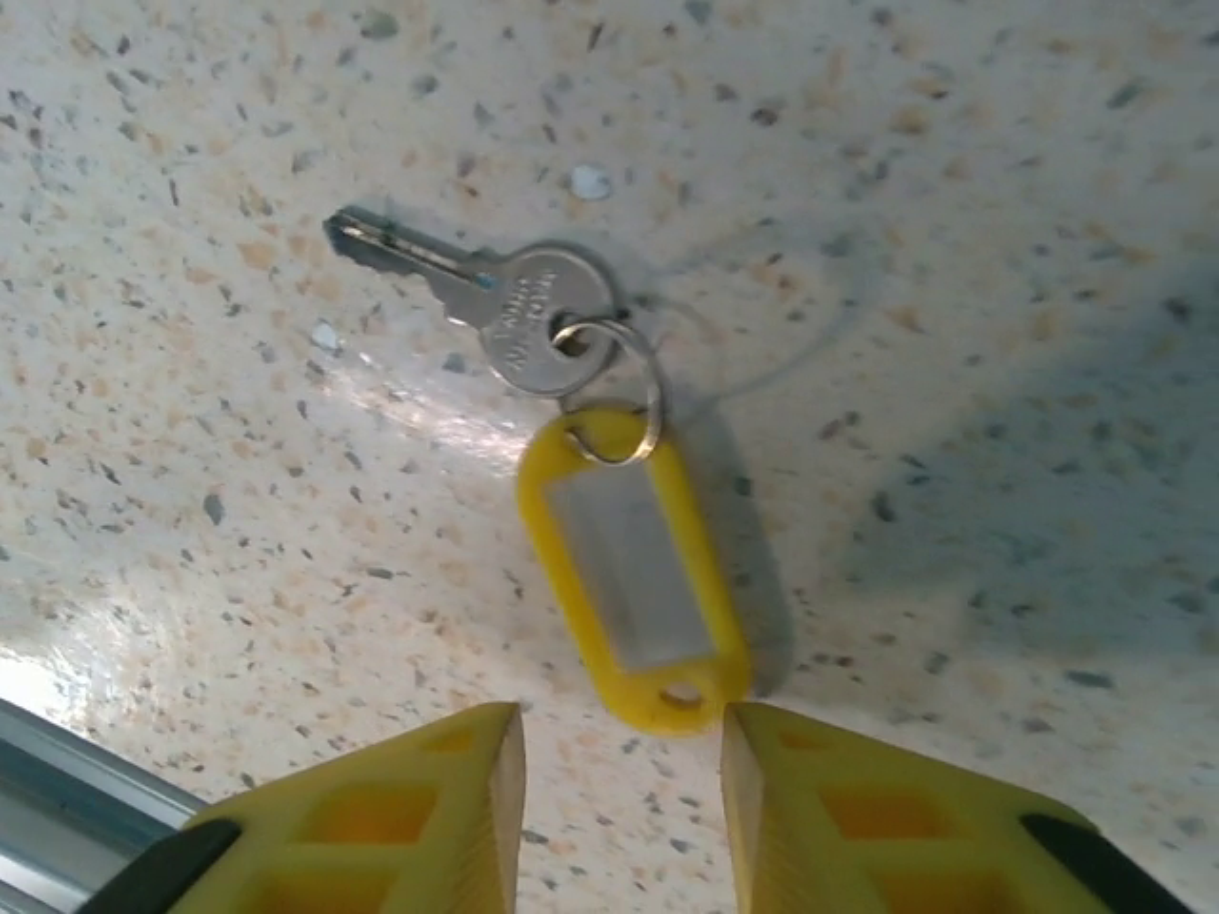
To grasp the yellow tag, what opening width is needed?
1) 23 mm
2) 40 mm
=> 1) 23 mm
